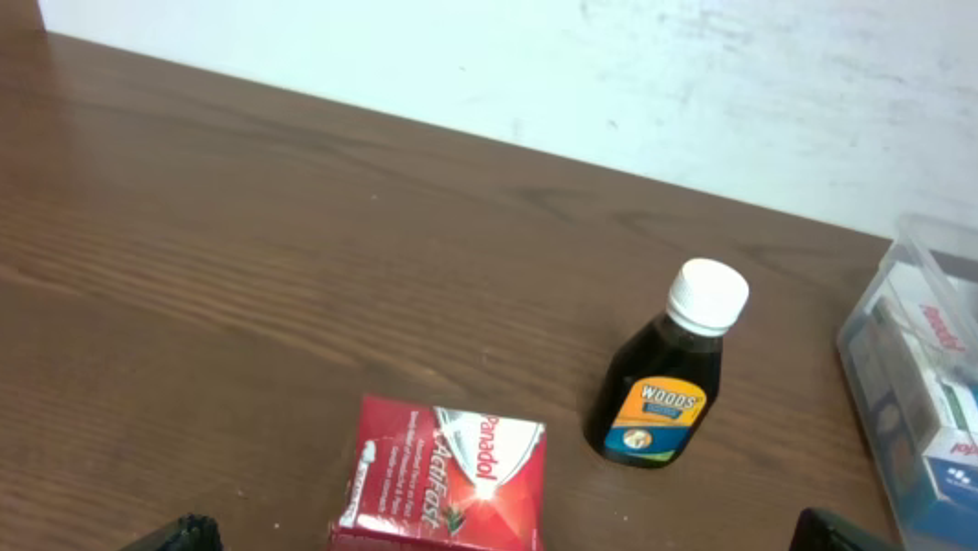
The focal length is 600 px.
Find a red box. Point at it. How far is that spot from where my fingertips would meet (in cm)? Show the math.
Where the fingertips would meet: at (486, 543), depth ≈ 9.5 cm
Red box: at (437, 524), depth ≈ 23.1 cm
Forward = object depth - fingertip depth = 23.1 - 9.5 = 13.6 cm
Right of the fingertips ≈ -2.0 cm
Down from the fingertips ≈ 4.1 cm
Distance = √(forward² + right² + down²) = √(13.6² + (-2.0)² + 4.1²) = 14.3 cm
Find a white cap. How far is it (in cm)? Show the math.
Pixel: (711, 287)
Edges: (690, 331), (723, 265)
Size in pixels = √((723 - 690)² + (331 - 265)²) = 74 px
Real size ≈ 3.2 cm
Depth = focal length × real size / size in pixels = 600 × 3.2 / 74 = 25.9 cm
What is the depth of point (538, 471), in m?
0.253
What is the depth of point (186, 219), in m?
0.406
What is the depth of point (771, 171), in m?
0.573
